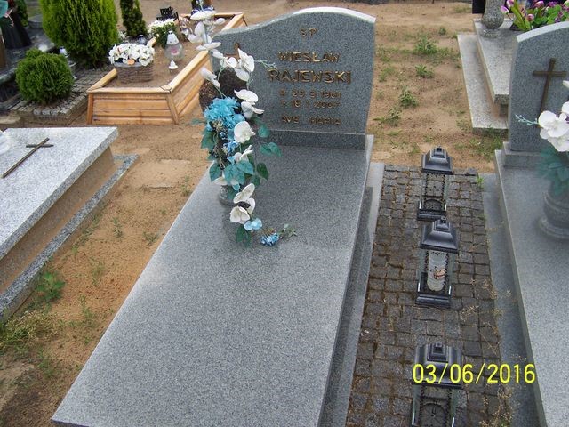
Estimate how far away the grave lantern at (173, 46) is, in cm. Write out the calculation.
Opposite edges: (174, 32), (169, 60)
Real span ≈ 22.0 cm
Apparent span = √((174 − 169)² + (60 − 32)²) = 28 px
Focal length ≈ 540 px
Distance from the camera = focal length × real span ÷ apparent span = 540 × 22.0 ÷ 28 = 424.3 cm
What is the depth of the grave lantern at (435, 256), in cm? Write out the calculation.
Opposite edges: (442, 217), (434, 306)
Real span ≈ 36.8 cm
Apparent span = √((442 − 434)² + (306 − 217)²) = 89 px
Distance from the camera = focal length × real span ÷ apparent span = 540 × 36.8 ÷ 89 = 223.3 cm
